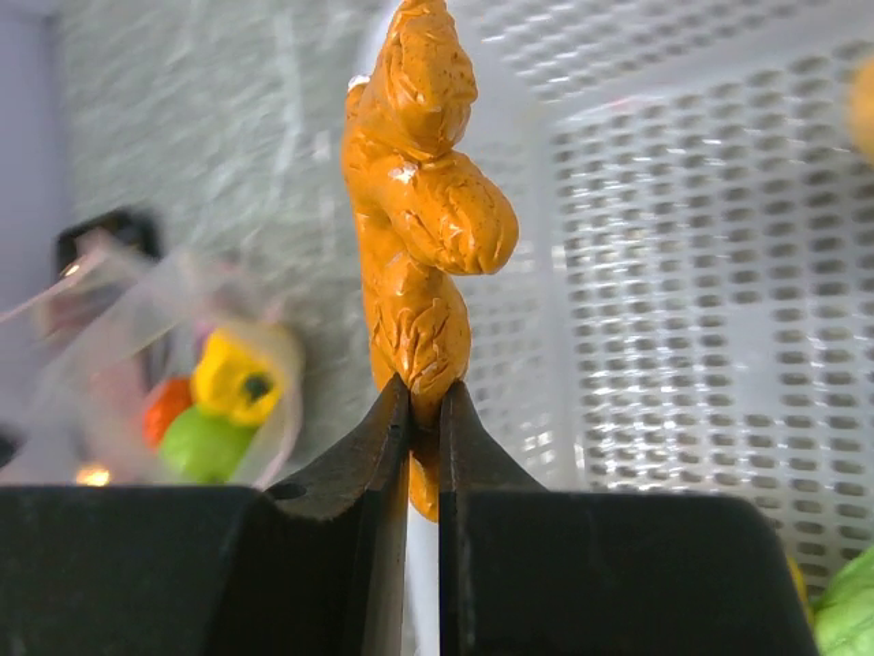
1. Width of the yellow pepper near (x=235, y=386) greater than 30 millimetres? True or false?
true
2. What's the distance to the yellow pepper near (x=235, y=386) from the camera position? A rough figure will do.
39 centimetres
